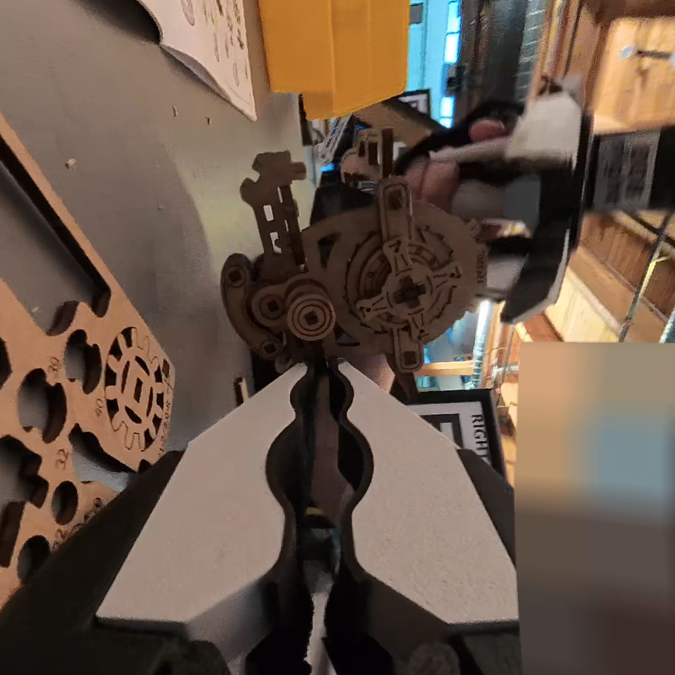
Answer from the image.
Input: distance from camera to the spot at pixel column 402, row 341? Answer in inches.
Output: 5.5in
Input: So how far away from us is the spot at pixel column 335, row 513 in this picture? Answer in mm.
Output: 365mm
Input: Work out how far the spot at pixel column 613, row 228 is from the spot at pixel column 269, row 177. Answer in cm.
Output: 564.6cm
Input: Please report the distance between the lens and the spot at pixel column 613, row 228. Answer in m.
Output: 4.932m
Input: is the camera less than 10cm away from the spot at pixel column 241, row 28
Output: No
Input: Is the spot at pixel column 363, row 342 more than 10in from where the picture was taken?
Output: No
